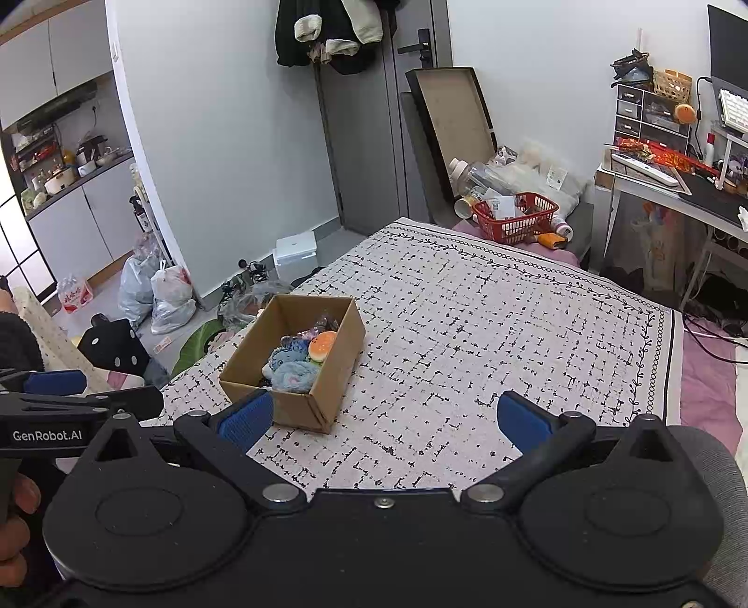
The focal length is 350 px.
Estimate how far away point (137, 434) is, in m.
0.066
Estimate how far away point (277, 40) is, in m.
1.111
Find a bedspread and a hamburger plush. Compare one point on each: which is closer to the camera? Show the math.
Bedspread: at (491, 327), depth ≈ 58.9 cm
Hamburger plush: at (323, 345), depth ≈ 50.9 cm
Depths: 50.9 < 58.9
Closer: hamburger plush
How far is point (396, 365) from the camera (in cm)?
55.9
